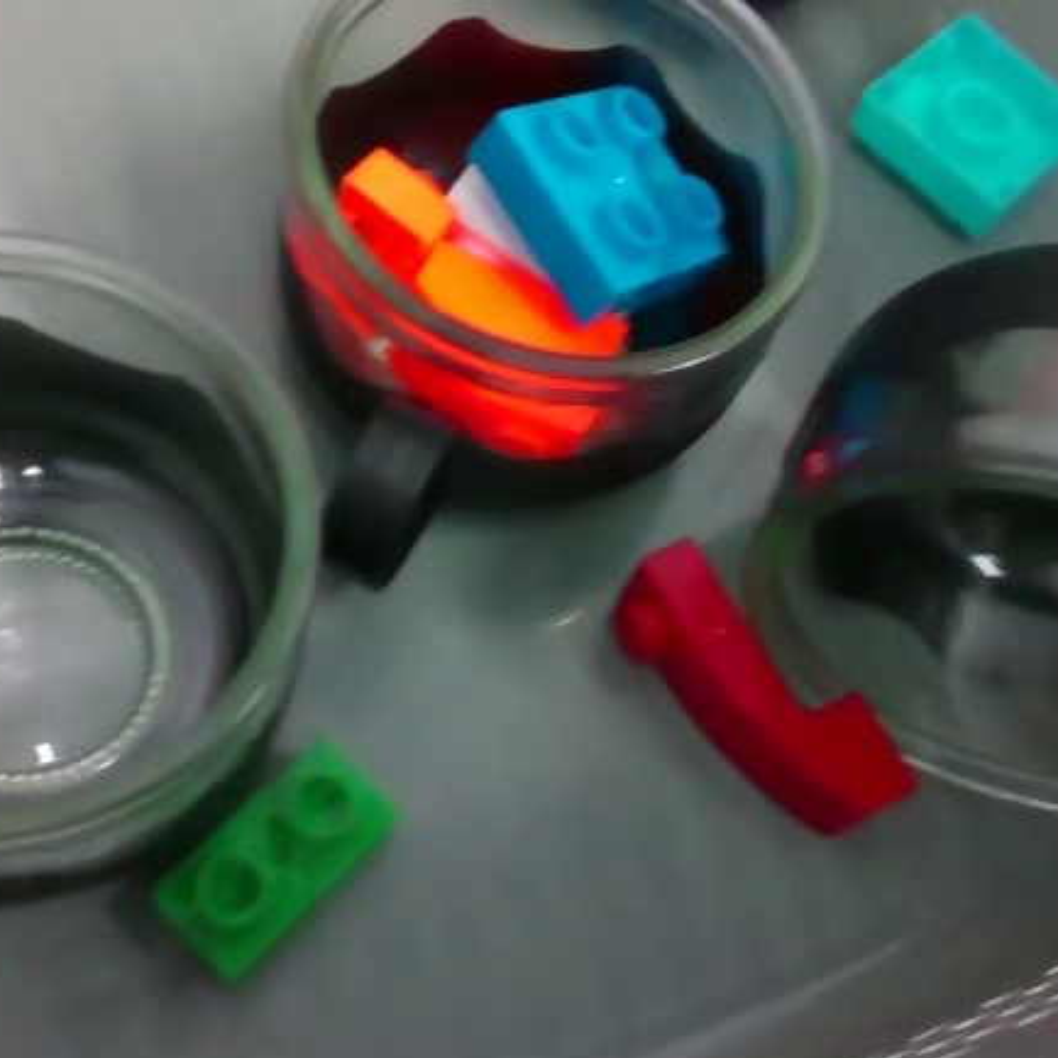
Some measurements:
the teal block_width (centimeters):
3.3
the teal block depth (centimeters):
27.2
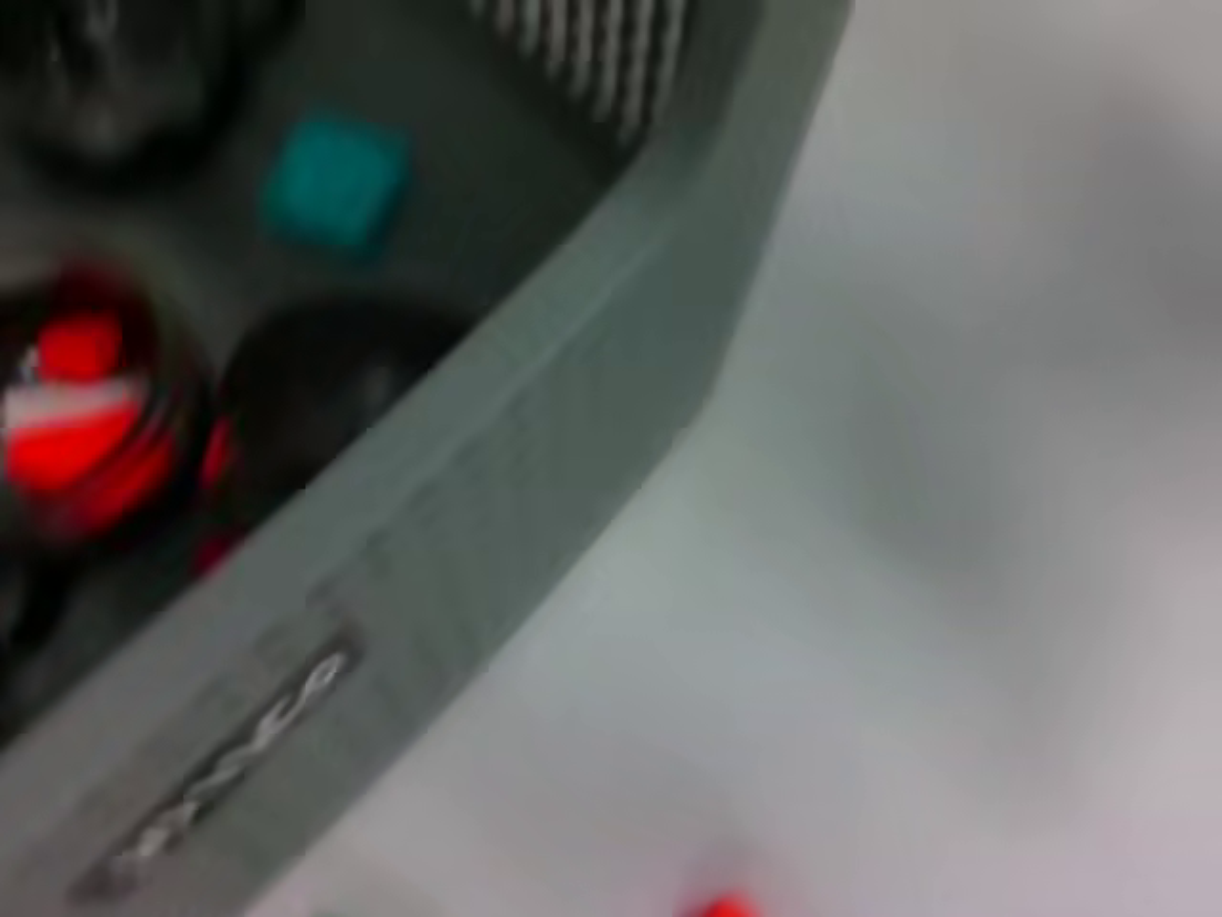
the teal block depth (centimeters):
35.8
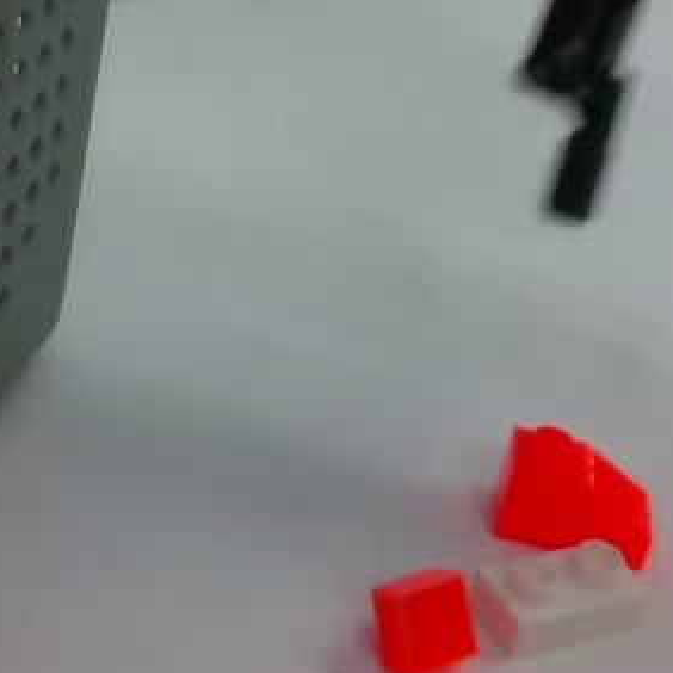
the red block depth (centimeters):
30.8
